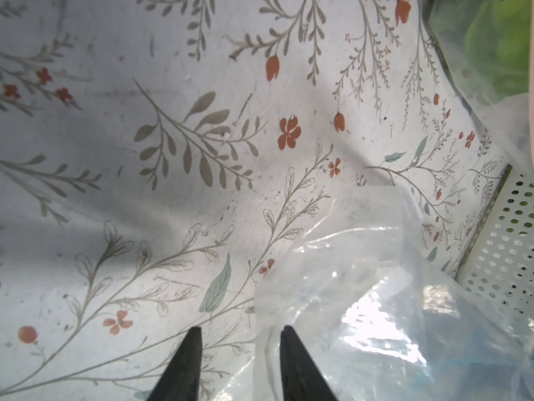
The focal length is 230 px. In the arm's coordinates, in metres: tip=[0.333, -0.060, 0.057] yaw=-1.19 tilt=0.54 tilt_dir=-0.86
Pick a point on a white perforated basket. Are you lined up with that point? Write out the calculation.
White perforated basket: at (515, 270)
Where the gripper would land: (204, 284)
Gap right in the picture ≈ 0.373 m
Gap up in the picture ≈ -0.075 m (measured parallel to the ground, though from here the point appears above the landing spot)
Picture right, in the arm's axes = (cos(yaw), sin(yaw)) = (cos(-1.19), sin(-1.19)) = (0.372, -0.928)
Picture up, in the arm's axes = (-sin(yaw), cos(yaw)) = (0.928, 0.372)
Move = gap right · picture right + gap up · picture up = 0.373 · (0.372, -0.928) + (-0.075) · (0.928, 0.372) = (0.069, -0.374) m
New position = tip + move = (0.333, -0.060) + (0.069, -0.374) = (0.402, -0.434) m
Distance to move = √(0.069² + (-0.374)²) = 0.380 m
Lined up (within 0.02 m)? 0.380 ≥ 0.02, so no
